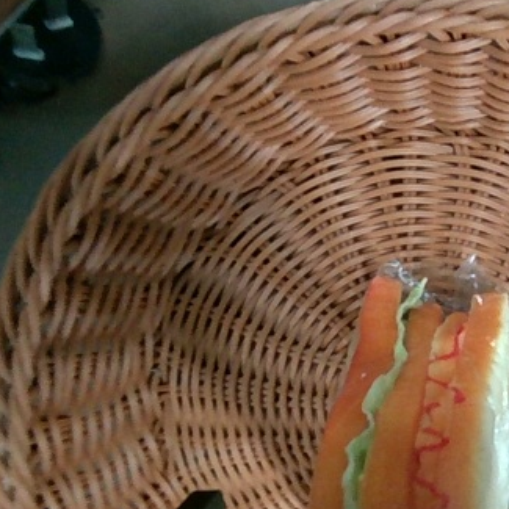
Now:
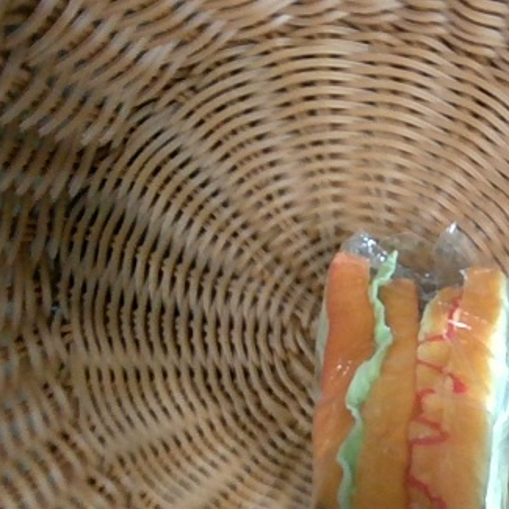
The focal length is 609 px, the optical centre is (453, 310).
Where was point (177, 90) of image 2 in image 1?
[279, 181]
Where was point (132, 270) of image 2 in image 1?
[227, 339]
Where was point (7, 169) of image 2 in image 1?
[132, 253]
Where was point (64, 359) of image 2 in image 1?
[159, 415]
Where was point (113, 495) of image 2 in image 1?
out of view
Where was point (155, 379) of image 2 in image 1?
[240, 437]
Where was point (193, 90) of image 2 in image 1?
[293, 181]
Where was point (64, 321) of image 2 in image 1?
[162, 382]
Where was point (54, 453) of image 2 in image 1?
[146, 501]
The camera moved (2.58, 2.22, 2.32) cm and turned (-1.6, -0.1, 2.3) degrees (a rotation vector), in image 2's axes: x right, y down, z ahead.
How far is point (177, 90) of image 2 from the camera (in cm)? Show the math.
In image 1: (279, 181)
Lens distortion: small
Corrected for the turn = (279, 181) rotated by (1.6, 0.1, -2.3) degrees = (274, 170)
Disparity in x = 274 - 177 = 97 px
Pixels from centre = 274 - 453 = -179 px
Depth = (focal length * move right - pixels from centre * move ahead) / disparity = (609 * 2.58 - (-179) * 2.32) / 97 = (1571.22 - (-415.28)) / 97 = 1986.5 / 97 = 20.5 cm
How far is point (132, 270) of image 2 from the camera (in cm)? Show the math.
In image 1: (227, 339)
Lens distortion: small
Corrected for the turn = (227, 339) rotated by (1.6, 0.1, -2.3) degrees = (229, 331)
Disparity in x = 229 - 132 = 97 px
Pixels from centre = 229 - 453 = -224 px
Depth = (focal length * move right - pixels from centre * move ahead) / disparity = (609 * 2.58 - (-224) * 2.32) / 97 = (1571.22 - (-519.68)) / 97 = 2090.9 / 97 = 21.6 cm
